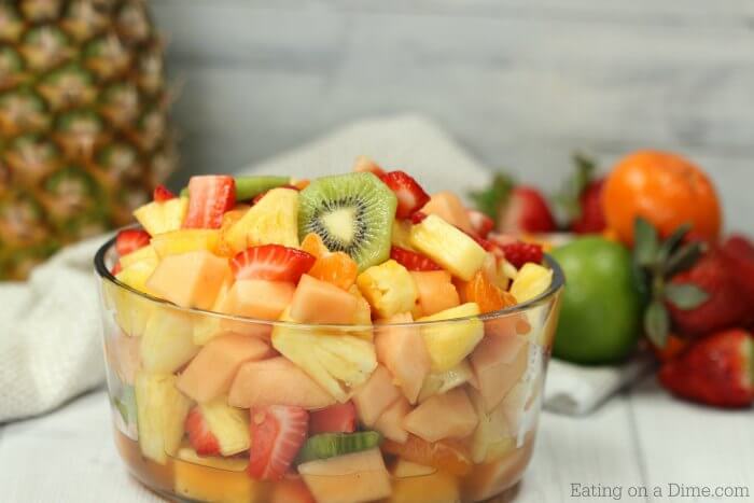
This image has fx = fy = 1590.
<question>how long the cantaloupe cube located at column 276, row 386 in real life
(in inches)</question>
<answer>1.5 inches.</answer>
<question>how long the green lime located at column 597, row 303 in real life
(in inches)</question>
<answer>2.4 inches.</answer>
<question>how long the diced pineapple chunk located at column 327, row 358 in real life
(in inches)</question>
<answer>1.5 inches.</answer>
